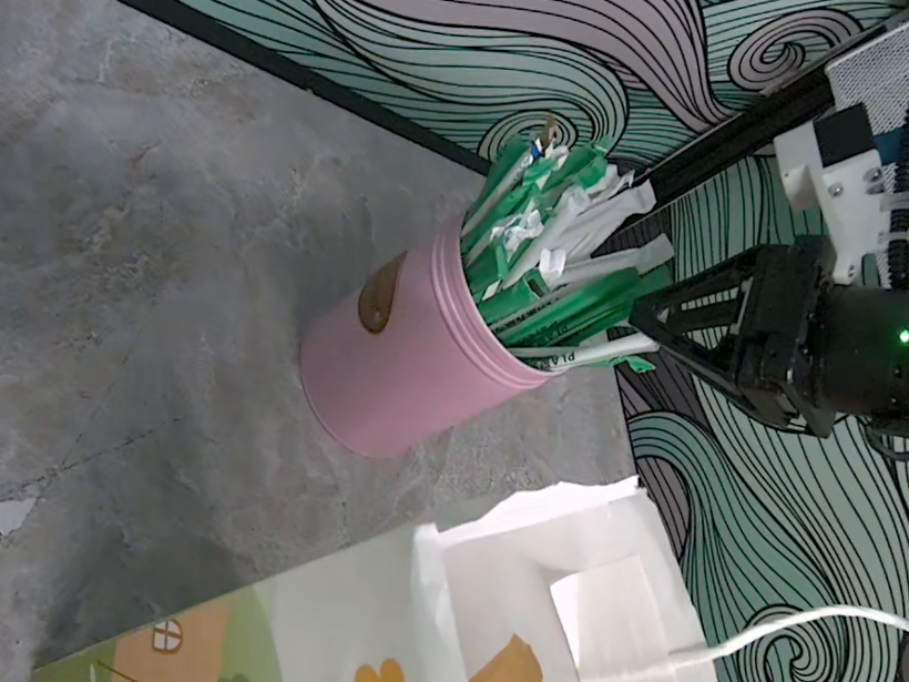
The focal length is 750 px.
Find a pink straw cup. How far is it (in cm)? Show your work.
Pixel: (409, 367)
Edge pixels: (365, 285), (453, 426)
Size in the image = √((453 - 365)² + (426 - 285)²) = 166 px
True size ≈ 9.5 cm
Distance = focal length × true size / size in the image = 750 × 9.5 / 166 = 42.9 cm
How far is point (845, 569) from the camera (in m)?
0.717
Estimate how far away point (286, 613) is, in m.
0.214
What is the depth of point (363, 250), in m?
0.571
